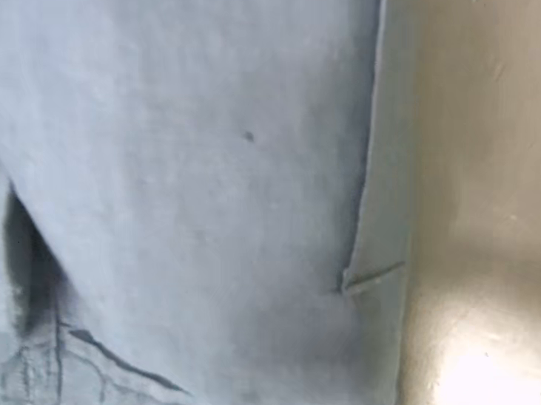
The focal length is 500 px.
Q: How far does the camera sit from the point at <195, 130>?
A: 0.104 metres
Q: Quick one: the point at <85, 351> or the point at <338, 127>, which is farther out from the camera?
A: The point at <85, 351>
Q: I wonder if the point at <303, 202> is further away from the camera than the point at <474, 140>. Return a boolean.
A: False
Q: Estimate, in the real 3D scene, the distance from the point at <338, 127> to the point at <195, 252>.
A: 0.042 metres
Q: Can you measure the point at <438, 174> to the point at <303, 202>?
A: 0.053 metres
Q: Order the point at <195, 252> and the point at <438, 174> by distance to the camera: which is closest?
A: The point at <195, 252>
